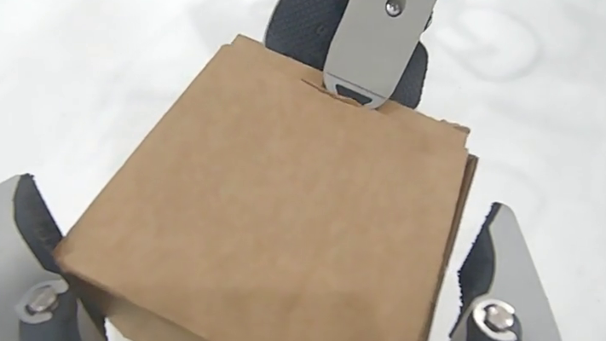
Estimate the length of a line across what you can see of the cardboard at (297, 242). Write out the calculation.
Real size ~ 8.3 cm
Edges: (120, 169), (435, 300)
Size in pixels = sqrt((435 - 120)**2 + (300 - 169)**2) = 341 px
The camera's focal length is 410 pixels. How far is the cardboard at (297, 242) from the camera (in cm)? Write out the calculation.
Distance from the camera = focal length * real size / size in pixels = 410 * 8.3 / 341 = 10.0 cm
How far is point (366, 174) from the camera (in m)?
0.11
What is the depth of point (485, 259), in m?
0.10
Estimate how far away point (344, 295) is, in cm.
9.2
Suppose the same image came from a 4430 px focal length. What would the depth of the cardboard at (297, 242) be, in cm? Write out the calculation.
Distance from the camera = focal length * real size / size in pixels = 4430 * 8.3 / 341 = 107.8 cm
